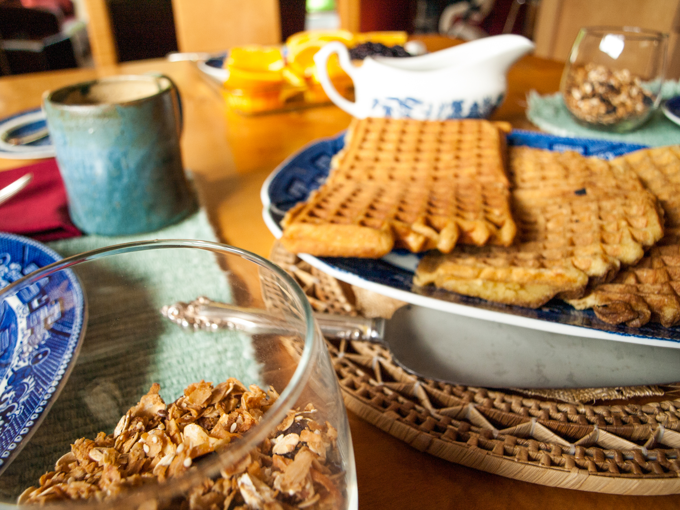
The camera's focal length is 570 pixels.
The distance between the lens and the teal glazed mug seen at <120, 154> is 13 inches.
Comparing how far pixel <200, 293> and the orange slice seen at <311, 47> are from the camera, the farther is the orange slice seen at <311, 47>.
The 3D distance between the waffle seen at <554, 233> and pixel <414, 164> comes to 4 inches.
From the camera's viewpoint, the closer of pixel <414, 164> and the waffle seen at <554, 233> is the waffle seen at <554, 233>.
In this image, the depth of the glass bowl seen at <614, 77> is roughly 19 inches.
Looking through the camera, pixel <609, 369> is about 10 inches away.
